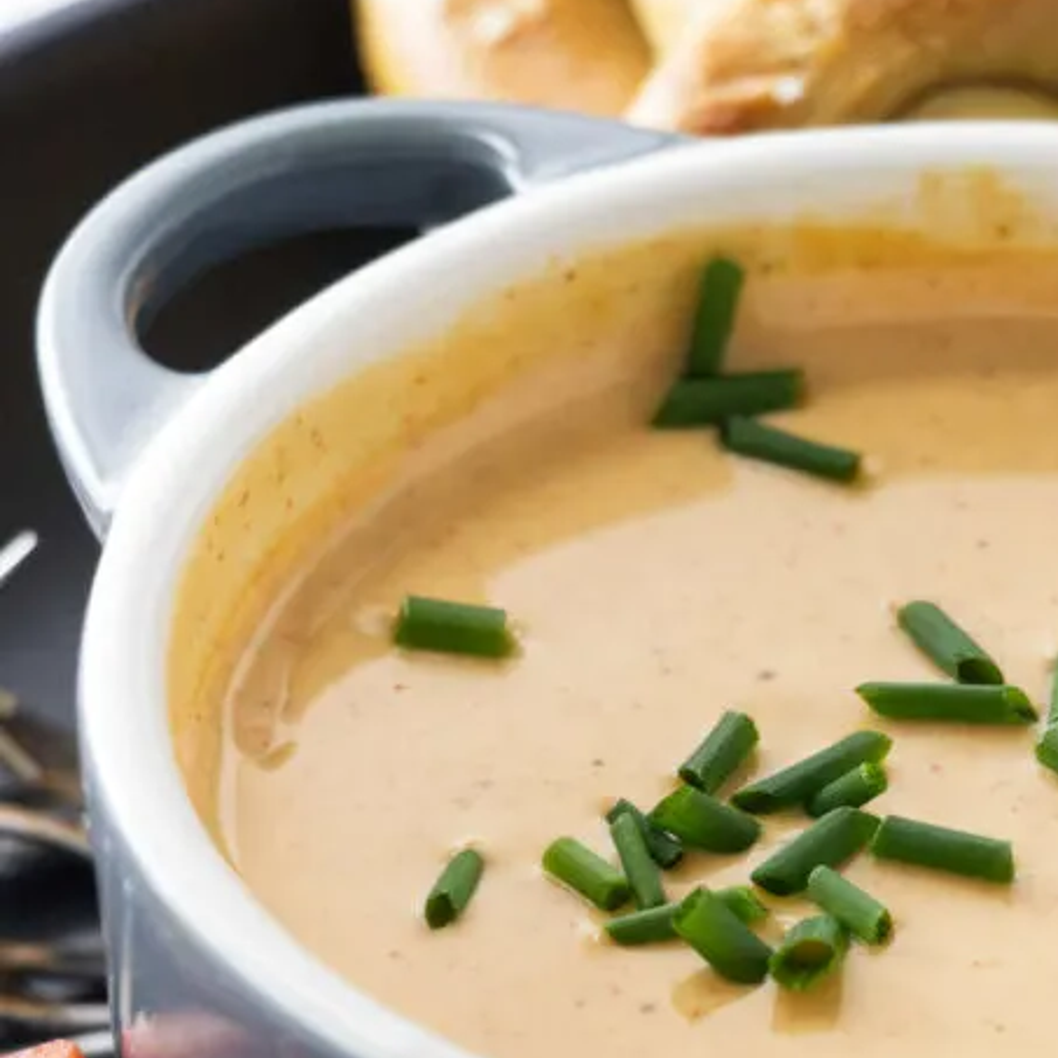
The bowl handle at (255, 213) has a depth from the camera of 32.6cm.
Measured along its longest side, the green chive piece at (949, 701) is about 1.2cm.
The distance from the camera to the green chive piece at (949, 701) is 29.9cm.
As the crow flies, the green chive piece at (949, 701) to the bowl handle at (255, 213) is 6.4cm.
